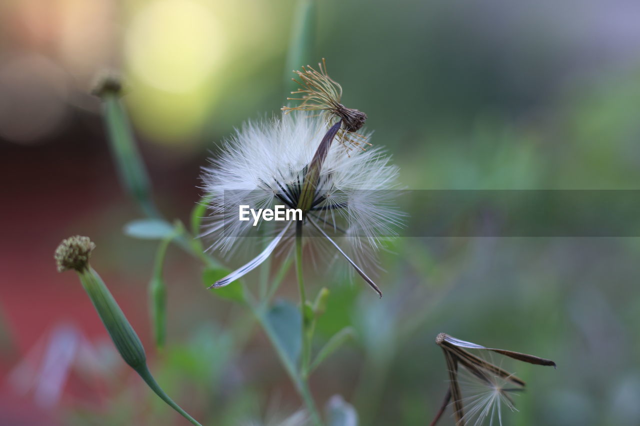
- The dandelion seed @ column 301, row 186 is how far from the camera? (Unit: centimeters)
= 9.9
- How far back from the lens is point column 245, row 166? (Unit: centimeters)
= 10.5
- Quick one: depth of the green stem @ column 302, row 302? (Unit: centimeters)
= 9.9
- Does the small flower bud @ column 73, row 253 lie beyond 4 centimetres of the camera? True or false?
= true
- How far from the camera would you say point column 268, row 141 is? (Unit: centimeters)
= 10.6
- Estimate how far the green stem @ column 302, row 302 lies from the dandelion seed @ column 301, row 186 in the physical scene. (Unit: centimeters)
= 1.7
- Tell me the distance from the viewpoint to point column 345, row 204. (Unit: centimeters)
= 10.2
